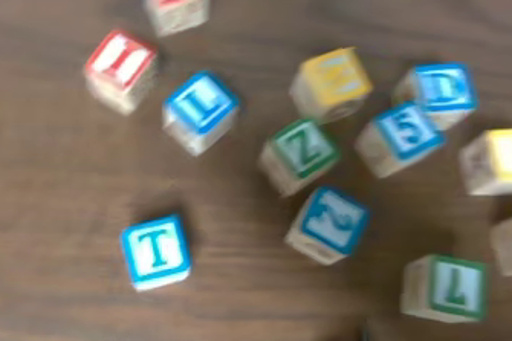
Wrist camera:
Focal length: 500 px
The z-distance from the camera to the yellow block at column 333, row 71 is 28.4 centimetres.
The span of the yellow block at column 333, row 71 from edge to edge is 3.3 centimetres.
